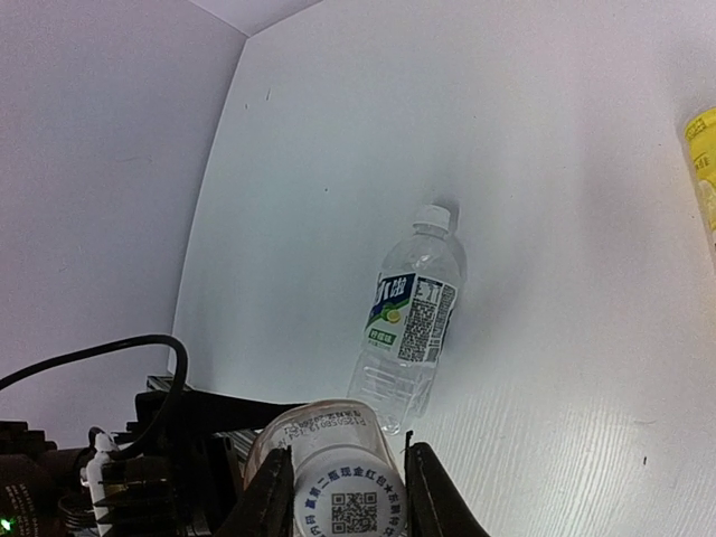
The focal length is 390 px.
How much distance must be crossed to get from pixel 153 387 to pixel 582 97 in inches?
31.24

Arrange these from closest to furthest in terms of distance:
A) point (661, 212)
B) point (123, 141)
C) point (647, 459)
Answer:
point (647, 459), point (661, 212), point (123, 141)

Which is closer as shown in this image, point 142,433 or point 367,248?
point 142,433

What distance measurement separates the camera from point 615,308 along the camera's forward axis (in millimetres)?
251

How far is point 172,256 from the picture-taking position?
0.679m

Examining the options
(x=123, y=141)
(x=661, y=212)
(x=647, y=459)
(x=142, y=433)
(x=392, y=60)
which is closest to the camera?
(x=142, y=433)

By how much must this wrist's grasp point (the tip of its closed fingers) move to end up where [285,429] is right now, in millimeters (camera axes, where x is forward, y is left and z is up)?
(12, 18, 5)

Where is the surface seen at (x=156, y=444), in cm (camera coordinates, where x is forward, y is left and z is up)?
(14.6, 8.7, -7.9)

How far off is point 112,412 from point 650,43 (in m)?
0.937

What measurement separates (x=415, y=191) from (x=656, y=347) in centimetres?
27.1

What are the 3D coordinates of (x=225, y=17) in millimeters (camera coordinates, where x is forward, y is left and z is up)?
(678, 269, 543)

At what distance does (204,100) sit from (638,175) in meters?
0.745

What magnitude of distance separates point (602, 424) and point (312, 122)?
49.5 cm

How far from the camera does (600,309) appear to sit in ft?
0.852

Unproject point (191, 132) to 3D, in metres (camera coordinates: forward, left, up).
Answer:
(0.683, 0.312, 0.269)

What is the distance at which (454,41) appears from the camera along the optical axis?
0.385m

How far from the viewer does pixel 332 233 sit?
0.451 metres

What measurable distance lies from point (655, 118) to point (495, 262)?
0.201 m

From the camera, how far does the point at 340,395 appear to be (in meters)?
0.405

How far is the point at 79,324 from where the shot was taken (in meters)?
0.542

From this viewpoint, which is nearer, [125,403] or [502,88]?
[502,88]

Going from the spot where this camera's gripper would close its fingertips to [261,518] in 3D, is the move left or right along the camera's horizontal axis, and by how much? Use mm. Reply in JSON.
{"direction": "left", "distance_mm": 16}

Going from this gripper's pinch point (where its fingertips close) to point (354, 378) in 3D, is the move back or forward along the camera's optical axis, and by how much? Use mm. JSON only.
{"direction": "forward", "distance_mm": 224}

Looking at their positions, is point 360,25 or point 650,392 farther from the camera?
point 360,25

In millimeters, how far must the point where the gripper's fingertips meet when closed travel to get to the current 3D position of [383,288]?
227

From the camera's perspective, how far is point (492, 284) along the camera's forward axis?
12.66 inches

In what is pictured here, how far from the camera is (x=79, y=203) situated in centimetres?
53.0
